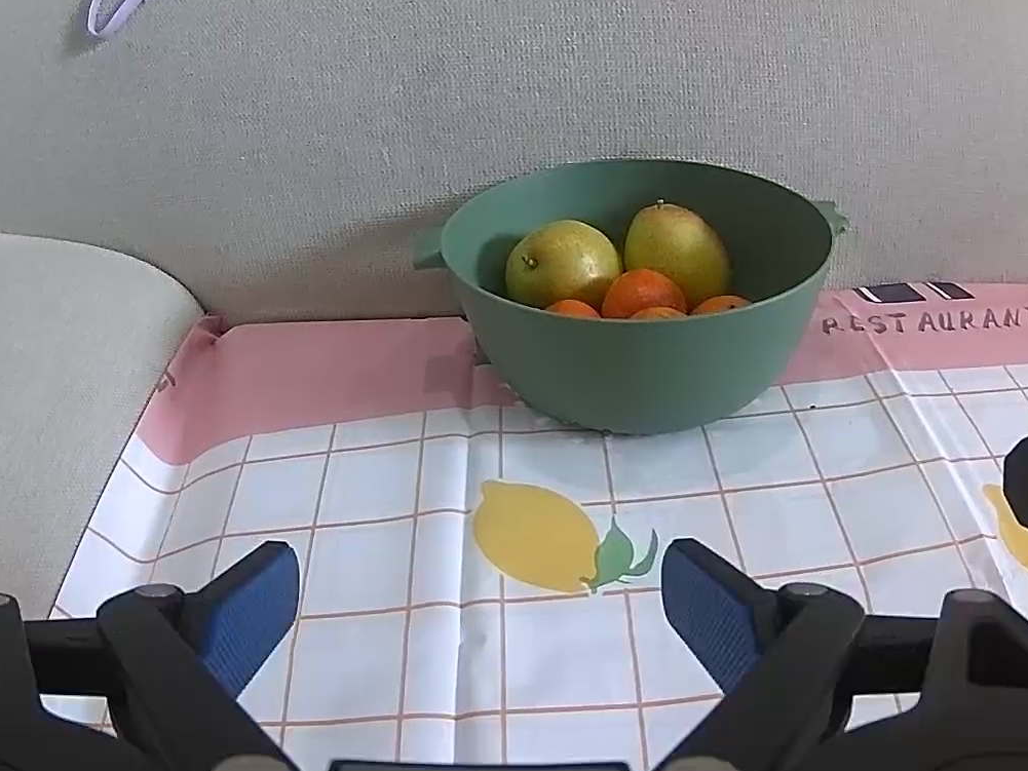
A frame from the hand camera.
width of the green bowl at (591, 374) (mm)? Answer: 157 mm, roughly.
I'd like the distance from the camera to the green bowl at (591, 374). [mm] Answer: Roughly 316 mm.
